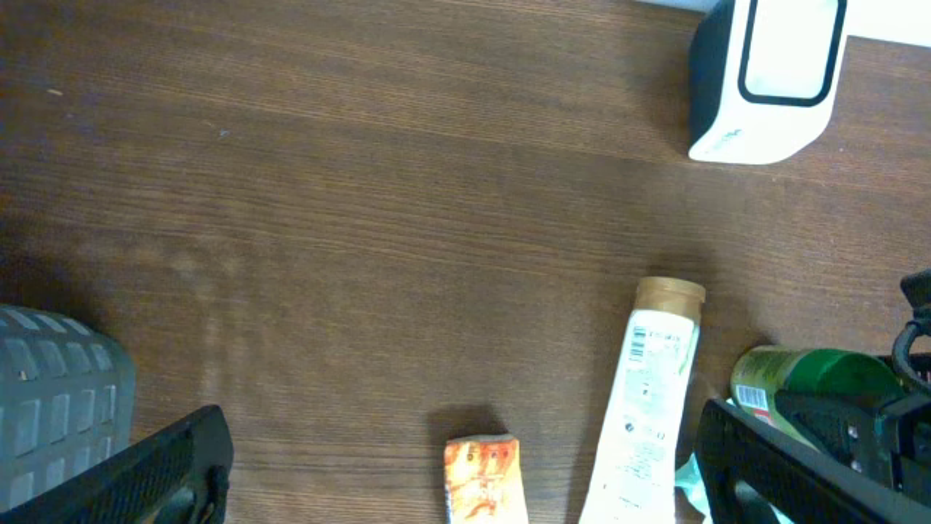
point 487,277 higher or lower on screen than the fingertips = higher
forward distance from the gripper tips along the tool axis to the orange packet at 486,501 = 15.0 centimeters
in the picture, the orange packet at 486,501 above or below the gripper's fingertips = below
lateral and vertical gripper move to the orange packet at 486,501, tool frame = right by 1.4 centimeters, then down by 22.0 centimeters
